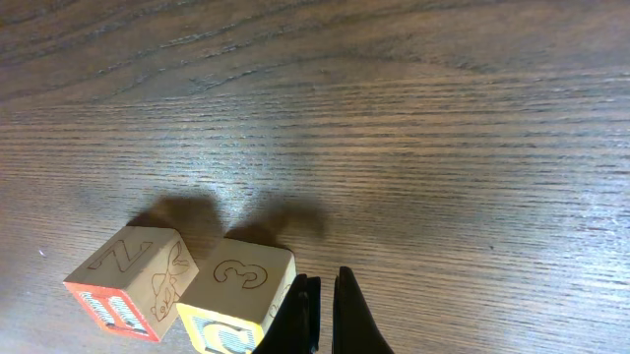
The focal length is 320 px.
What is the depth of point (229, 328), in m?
0.10
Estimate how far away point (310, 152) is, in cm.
9.1
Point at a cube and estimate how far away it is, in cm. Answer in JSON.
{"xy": [128, 284], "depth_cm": 10.6}
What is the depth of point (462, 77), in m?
0.07
